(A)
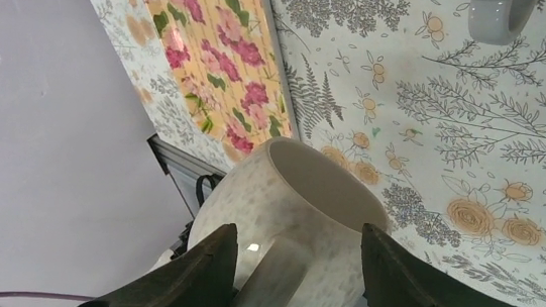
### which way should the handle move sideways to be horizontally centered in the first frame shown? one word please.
left

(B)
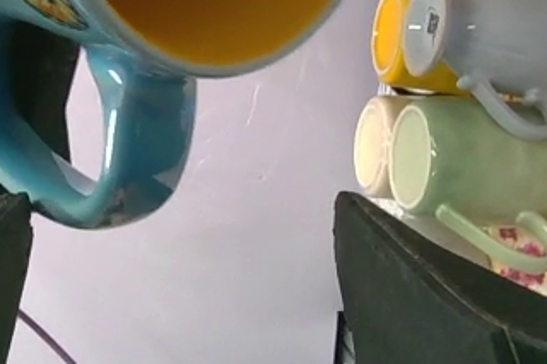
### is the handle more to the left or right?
right

